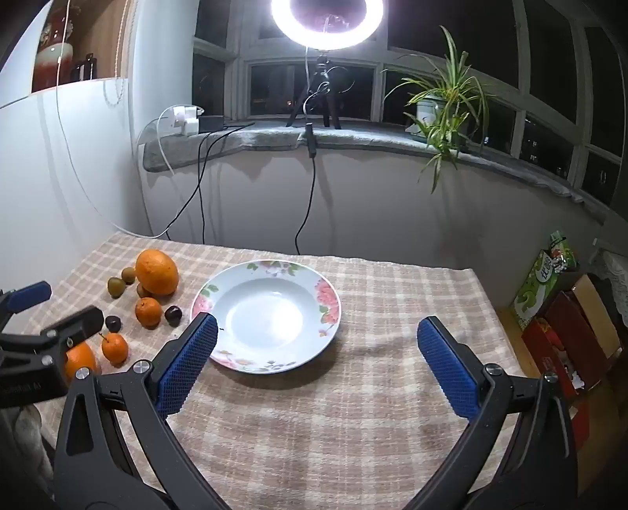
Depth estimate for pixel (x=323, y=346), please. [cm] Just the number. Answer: 22.4
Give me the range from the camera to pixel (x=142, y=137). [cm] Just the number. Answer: 47.8
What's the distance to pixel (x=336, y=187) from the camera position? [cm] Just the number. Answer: 50.2
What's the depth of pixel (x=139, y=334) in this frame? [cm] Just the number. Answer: 23.7
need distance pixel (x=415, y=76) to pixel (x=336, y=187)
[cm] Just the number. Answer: 97.2
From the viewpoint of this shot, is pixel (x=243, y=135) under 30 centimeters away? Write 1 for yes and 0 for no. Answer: 0
